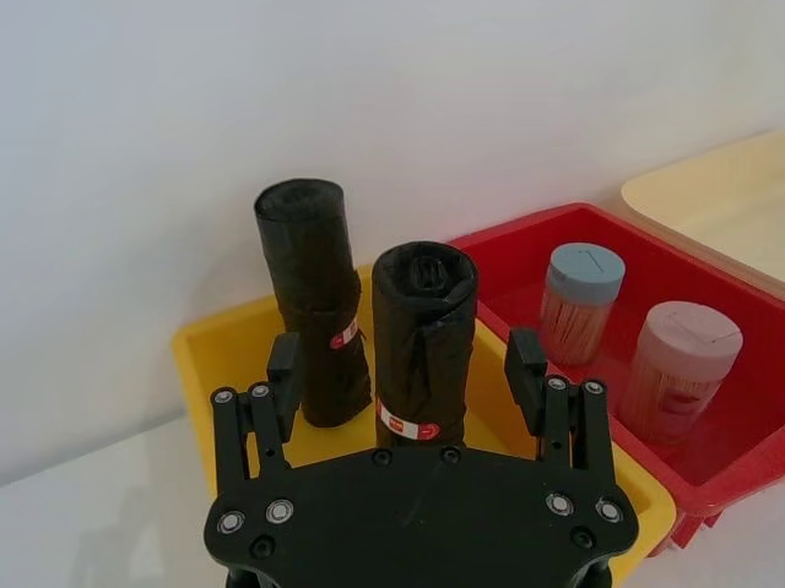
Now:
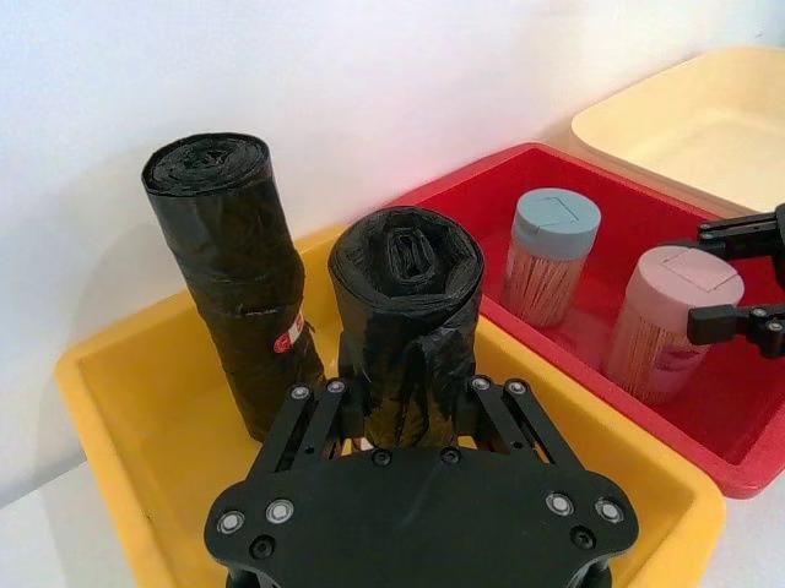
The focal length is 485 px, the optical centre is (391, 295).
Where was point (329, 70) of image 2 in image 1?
[401, 135]
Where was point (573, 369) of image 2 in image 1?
hidden
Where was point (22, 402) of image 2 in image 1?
[145, 362]
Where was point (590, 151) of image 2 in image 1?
[634, 214]
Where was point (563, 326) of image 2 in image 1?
[590, 368]
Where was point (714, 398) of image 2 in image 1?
[721, 448]
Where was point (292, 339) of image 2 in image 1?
[345, 340]
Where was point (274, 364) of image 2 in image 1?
[328, 357]
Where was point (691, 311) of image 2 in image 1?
[688, 359]
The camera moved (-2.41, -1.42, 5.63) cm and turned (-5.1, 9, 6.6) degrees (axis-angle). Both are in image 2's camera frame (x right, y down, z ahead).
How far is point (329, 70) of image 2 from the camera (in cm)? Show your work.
Match in image 1: (401, 135)
Lens distortion: small
With the camera's turn undone = (401, 135) rotated by (5.1, -9, -6.6) degrees = (302, 88)
Disparity in x = 302 - 329 = -27 px
Pixels from centre = 302 - 391 = -89 px
Depth = (focal length · move right - pixels from centre · move ahead) / disparity = (485 · (-2.41) - (-89) · 5.63) / (-27) = (-1168.85 - (-501.07)) / (-27) = -667.78 / (-27) = 24.7 cm
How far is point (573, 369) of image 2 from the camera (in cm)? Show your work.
Match in image 1: hidden, so can't triangulate
Depth ≈ 22.4 cm
